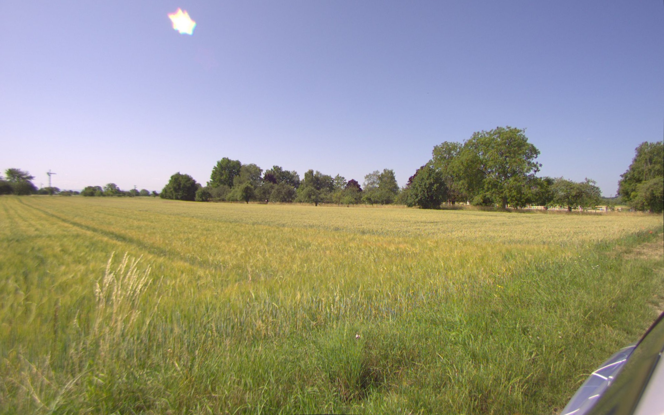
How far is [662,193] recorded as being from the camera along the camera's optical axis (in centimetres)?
4706

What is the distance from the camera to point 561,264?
7642 millimetres

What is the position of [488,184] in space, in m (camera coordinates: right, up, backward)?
(27.08, 3.02, -57.71)

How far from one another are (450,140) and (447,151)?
11.2 feet

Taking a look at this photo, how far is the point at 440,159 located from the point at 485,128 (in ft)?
49.1

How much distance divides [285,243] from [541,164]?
57.1 m

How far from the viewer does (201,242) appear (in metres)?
13.4

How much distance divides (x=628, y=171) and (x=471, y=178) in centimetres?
4037

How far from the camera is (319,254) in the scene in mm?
10359

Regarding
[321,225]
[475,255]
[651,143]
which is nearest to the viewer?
[475,255]

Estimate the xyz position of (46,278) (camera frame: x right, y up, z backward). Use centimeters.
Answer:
(-543, -139, -664)

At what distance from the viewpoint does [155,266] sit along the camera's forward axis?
7.80 metres

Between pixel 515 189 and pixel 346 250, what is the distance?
5368 centimetres

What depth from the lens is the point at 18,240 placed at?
39.1 feet

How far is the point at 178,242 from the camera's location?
542 inches

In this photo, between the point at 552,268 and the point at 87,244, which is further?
the point at 87,244

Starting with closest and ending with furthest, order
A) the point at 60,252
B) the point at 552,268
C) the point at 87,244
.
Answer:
the point at 552,268
the point at 60,252
the point at 87,244

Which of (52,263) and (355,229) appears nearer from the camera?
(52,263)

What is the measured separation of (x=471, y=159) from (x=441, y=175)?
6.85m

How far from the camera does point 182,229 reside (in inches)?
688

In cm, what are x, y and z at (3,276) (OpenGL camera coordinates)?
(-563, -123, -597)

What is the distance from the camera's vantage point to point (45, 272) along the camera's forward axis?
7.14 m

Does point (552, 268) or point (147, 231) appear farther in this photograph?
point (147, 231)
